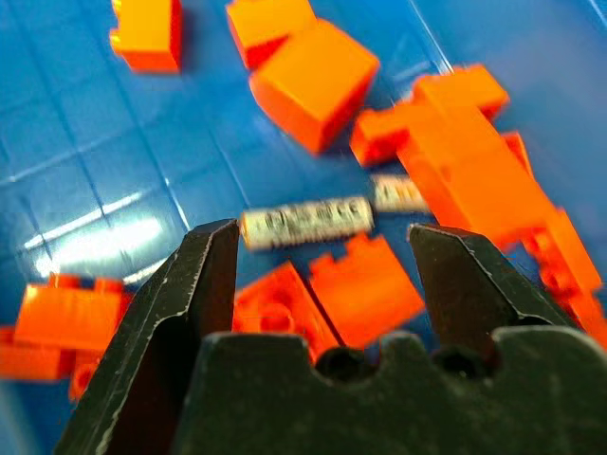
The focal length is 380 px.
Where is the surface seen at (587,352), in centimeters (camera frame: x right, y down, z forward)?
(4.4, 1.9, 5.6)

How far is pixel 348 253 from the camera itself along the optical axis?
13.6 centimetres

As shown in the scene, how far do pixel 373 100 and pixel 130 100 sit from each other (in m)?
0.10

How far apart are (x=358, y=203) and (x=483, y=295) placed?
0.219 ft

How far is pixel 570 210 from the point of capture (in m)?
0.15

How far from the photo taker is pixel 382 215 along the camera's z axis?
0.478 ft

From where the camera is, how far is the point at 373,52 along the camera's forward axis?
16.1 cm

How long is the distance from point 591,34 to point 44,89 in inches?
9.40

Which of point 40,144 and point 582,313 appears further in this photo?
point 40,144

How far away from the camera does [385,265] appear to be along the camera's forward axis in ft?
0.42

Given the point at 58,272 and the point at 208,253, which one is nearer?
the point at 208,253

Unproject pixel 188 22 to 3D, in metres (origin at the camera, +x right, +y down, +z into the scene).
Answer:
(-0.046, -0.086, 0.156)

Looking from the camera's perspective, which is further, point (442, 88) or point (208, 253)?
point (442, 88)

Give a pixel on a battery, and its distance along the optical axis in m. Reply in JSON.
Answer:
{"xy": [306, 222], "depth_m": 0.132}

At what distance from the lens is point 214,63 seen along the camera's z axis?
0.504 feet

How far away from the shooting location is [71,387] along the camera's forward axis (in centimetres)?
11.7

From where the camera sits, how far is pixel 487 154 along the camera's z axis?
0.12 meters

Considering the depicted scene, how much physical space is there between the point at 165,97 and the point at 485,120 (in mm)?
122
